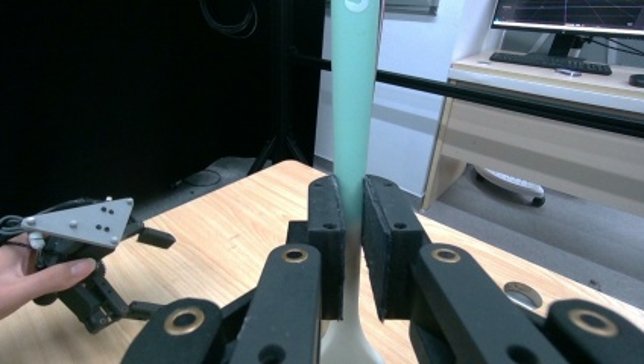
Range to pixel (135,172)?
1.39 metres
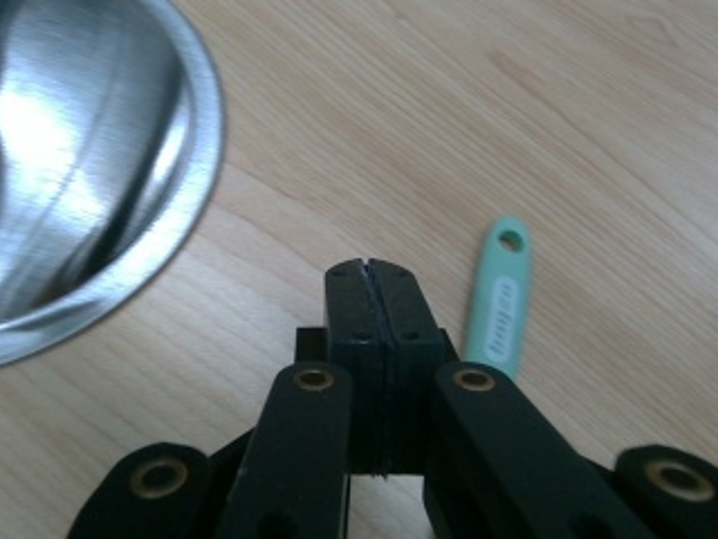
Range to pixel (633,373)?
0.14 metres
